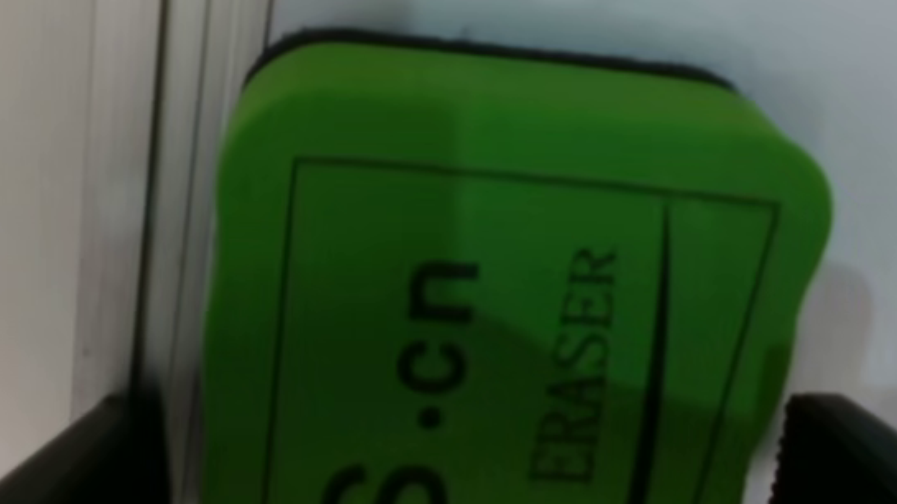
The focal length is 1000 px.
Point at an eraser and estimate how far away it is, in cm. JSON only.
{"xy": [506, 326], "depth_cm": 9.1}
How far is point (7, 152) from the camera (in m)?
0.102
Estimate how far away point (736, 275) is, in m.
0.092
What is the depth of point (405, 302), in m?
0.089
